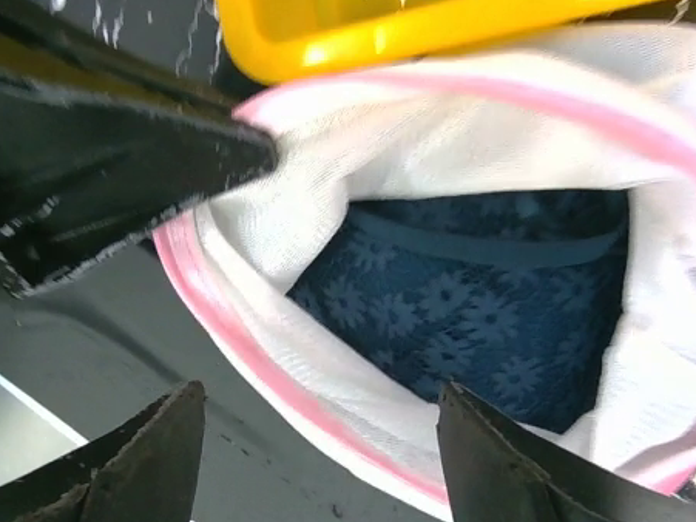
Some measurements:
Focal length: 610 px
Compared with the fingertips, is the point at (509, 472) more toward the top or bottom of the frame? bottom
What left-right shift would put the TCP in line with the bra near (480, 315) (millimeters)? right: 48 millimeters
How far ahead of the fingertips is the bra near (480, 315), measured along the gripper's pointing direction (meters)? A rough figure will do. ~0.03 meters
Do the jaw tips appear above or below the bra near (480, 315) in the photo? below
